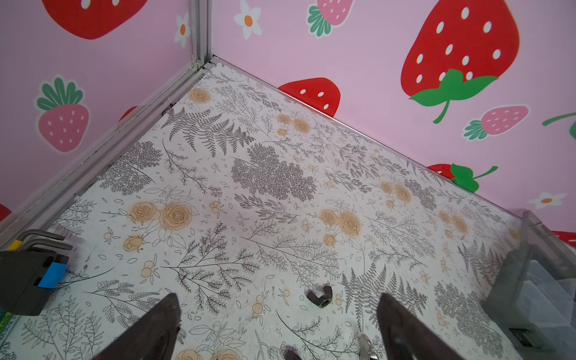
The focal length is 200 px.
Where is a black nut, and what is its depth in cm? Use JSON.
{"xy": [321, 301], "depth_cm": 26.7}
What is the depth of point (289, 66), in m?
0.473
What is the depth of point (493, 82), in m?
0.382
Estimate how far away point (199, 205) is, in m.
0.296
